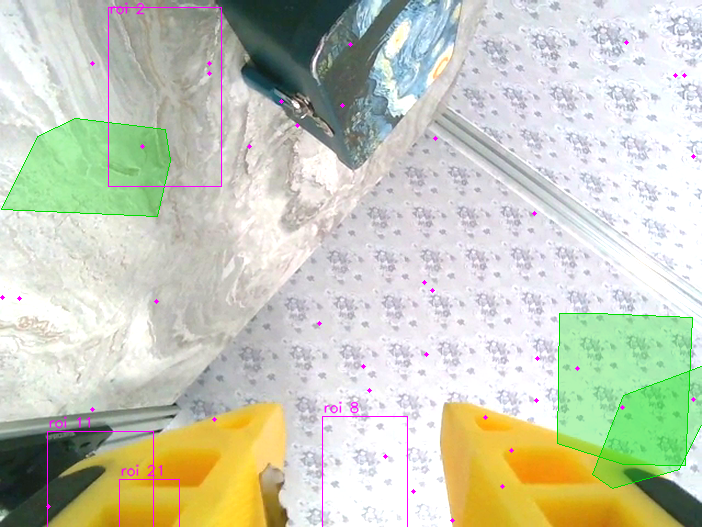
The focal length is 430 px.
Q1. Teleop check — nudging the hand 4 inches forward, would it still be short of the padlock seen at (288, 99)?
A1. yep

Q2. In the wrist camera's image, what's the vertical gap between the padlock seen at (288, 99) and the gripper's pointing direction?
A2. up by 2 inches

